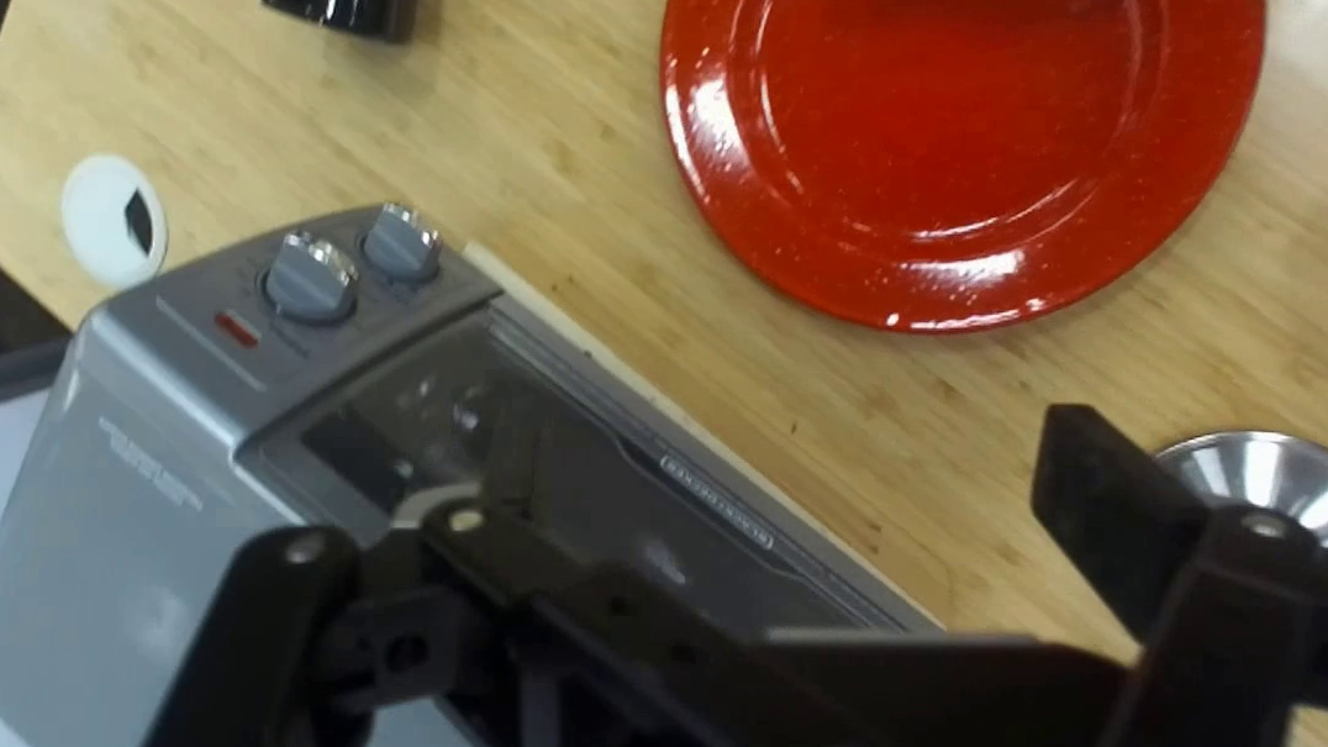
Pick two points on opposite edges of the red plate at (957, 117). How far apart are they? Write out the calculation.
True size ≈ 25.3 cm
Opposite edges: (665, 103), (1249, 103)
Apparent size = 1249 − 665 = 584 px
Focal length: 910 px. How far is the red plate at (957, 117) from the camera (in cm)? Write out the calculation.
Distance from the camera = focal length × true size / apparent size = 910 × 25.3 / 584 = 39.4 cm
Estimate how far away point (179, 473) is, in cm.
31.9
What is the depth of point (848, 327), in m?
0.471
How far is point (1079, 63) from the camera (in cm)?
40.7
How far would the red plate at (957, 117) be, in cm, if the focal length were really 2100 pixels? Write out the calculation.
Distance from the camera = focal length × true size / apparent size = 2100 × 25.3 / 584 = 91.0 cm
